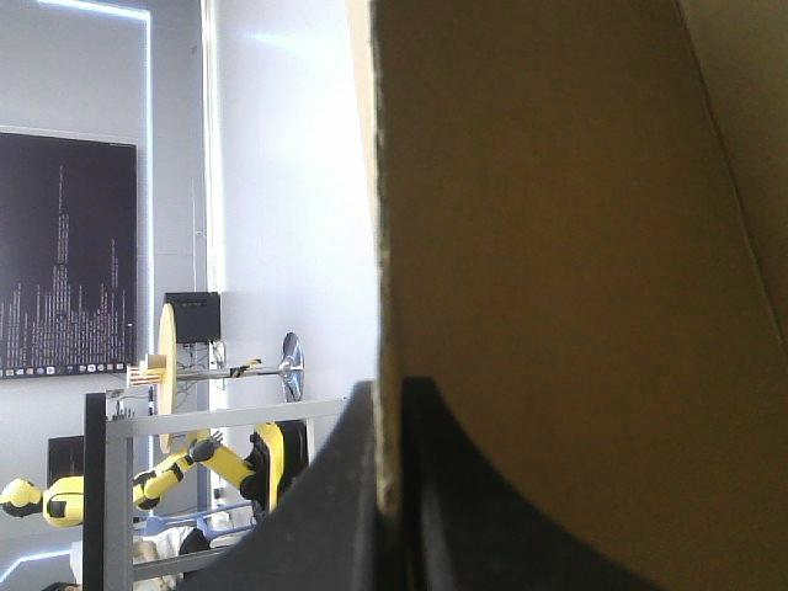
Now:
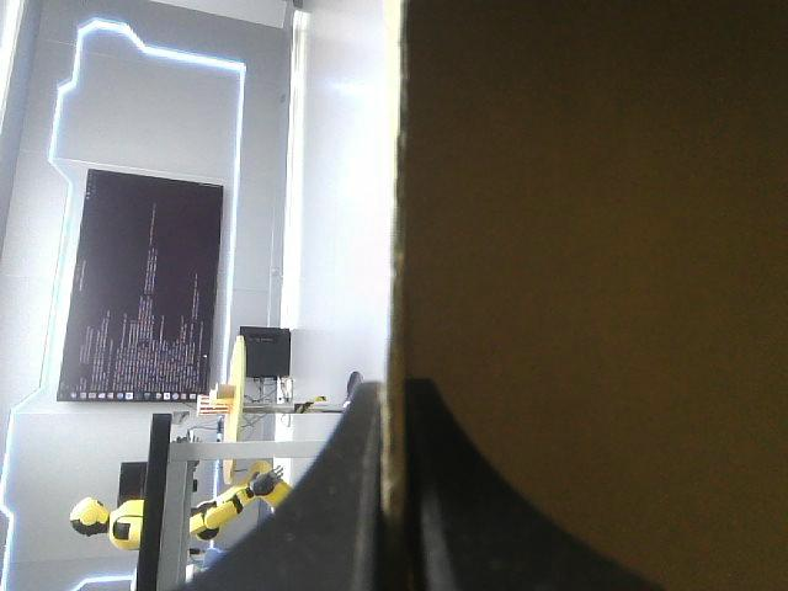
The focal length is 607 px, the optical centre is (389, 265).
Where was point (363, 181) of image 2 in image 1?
[287, 139]
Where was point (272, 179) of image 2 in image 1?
[189, 136]
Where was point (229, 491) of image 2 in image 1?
[168, 460]
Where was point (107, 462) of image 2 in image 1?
[31, 439]
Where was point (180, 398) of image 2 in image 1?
[106, 369]
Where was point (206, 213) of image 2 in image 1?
[119, 175]
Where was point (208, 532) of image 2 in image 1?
[149, 502]
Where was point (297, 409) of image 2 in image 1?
[232, 374]
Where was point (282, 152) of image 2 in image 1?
[198, 107]
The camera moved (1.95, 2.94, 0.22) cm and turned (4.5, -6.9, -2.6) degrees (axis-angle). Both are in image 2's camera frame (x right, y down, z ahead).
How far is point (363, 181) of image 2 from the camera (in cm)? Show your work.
In image 1: (287, 139)
Lens distortion: small
Corrected for the turn = (287, 139) rotated by (-4.5, 6.9, 2.6) degrees = (366, 187)
Disparity in y = 187 - 181 = 6 px, too small to triangulate
Depth by eye ≈ 346.8 cm
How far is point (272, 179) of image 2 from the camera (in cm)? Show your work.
In image 1: (189, 136)
Lens distortion: small
Corrected for the turn = (189, 136) rotated by (-4.5, 6.9, 2.6) degrees = (274, 181)
Disparity in x = 274 - 272 = 2 px, too small to triangulate
Depth by eye ≈ 507.0 cm
